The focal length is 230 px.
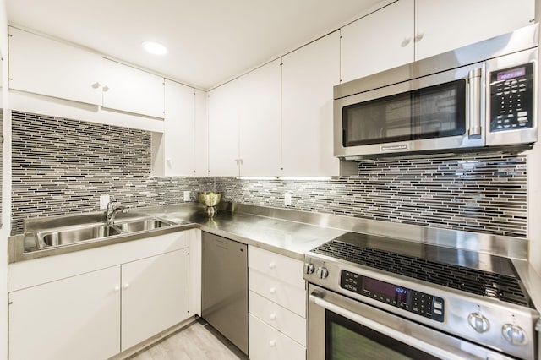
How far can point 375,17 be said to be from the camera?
4.45 feet

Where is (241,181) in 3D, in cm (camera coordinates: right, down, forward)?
(-33, 1, 264)

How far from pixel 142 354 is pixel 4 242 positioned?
1203 mm

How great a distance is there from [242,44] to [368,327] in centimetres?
194

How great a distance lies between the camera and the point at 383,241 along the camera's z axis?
4.84ft

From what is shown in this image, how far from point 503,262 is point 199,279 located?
2.05 m

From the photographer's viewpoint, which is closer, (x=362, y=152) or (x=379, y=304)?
(x=379, y=304)

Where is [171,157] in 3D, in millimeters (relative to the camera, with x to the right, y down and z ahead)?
(-982, -222, 2293)

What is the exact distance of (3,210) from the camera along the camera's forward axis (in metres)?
1.29

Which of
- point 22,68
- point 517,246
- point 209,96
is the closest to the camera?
point 517,246

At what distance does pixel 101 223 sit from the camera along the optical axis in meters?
2.04

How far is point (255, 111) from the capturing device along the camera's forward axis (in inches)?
80.5

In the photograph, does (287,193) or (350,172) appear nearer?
(350,172)

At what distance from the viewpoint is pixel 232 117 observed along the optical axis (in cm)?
228

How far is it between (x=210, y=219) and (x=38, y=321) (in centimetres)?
128

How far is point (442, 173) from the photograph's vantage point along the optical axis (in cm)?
137

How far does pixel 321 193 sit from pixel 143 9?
1715 mm

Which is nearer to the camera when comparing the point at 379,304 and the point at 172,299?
the point at 379,304

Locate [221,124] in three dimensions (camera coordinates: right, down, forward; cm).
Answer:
(-51, -57, 241)

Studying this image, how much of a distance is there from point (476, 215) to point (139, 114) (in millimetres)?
2544

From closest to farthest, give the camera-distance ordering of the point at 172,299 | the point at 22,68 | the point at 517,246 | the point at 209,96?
the point at 517,246, the point at 22,68, the point at 172,299, the point at 209,96

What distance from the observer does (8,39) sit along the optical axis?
1.44 m

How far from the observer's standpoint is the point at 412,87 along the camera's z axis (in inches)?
44.6
